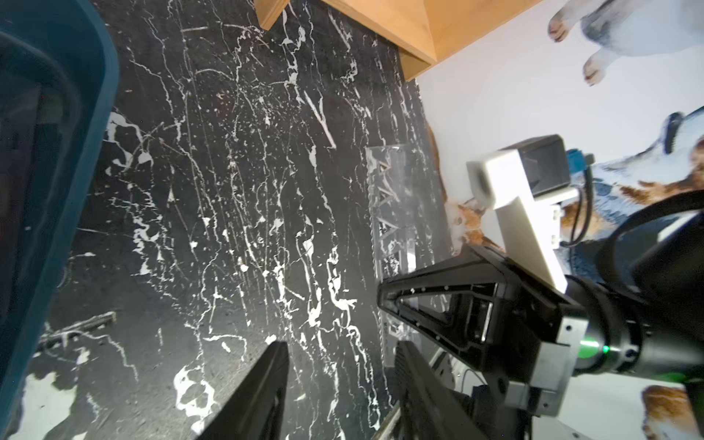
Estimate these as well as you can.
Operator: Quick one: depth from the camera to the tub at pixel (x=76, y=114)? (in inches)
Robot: 6.5
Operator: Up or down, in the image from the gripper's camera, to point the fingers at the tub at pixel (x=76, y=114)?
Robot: up
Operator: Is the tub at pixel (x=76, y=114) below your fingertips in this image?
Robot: no
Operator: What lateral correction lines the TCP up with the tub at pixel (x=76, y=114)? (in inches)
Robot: left by 7.1
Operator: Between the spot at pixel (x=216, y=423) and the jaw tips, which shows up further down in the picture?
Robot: the spot at pixel (x=216, y=423)
